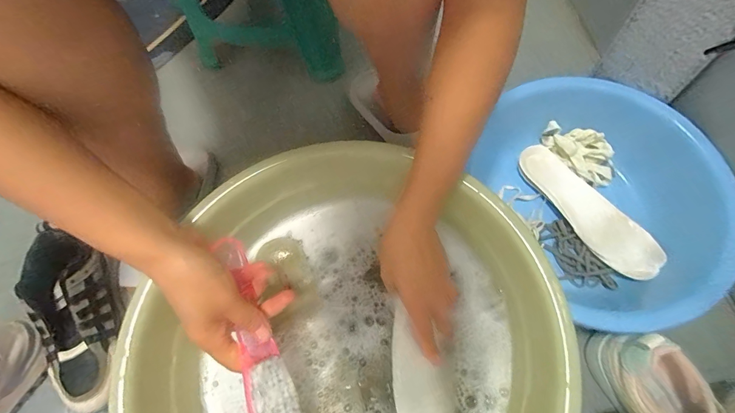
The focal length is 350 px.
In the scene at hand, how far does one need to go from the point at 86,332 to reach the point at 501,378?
1.567 ft

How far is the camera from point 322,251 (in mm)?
439

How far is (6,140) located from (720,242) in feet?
2.292

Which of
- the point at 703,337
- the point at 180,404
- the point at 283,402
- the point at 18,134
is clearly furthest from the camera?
the point at 703,337

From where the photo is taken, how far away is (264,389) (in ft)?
1.014

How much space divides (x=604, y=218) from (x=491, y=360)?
10.98 inches

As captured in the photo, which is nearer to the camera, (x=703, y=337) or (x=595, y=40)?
(x=703, y=337)

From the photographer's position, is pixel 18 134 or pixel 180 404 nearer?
pixel 18 134

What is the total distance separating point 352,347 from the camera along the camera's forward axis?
0.391m

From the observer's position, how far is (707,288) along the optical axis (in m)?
0.400

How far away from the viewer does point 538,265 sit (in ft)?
1.105

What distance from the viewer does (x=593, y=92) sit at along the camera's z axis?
0.491 meters

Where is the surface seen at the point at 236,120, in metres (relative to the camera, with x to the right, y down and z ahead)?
(-0.232, -0.154, 0.629)

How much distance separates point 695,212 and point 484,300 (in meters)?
0.310

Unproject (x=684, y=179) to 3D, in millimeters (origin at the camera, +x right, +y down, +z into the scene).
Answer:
(425, -37, 451)

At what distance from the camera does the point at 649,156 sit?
0.481m

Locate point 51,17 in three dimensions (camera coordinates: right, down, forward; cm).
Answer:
(-20.2, -12.1, 22.9)

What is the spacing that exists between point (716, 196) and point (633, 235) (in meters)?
0.100

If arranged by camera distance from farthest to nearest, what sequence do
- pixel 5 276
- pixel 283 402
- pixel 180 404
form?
pixel 5 276 → pixel 180 404 → pixel 283 402

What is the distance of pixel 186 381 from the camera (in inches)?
14.52

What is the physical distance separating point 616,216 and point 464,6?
385 millimetres

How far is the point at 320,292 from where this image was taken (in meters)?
0.420

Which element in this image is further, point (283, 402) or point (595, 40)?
point (595, 40)
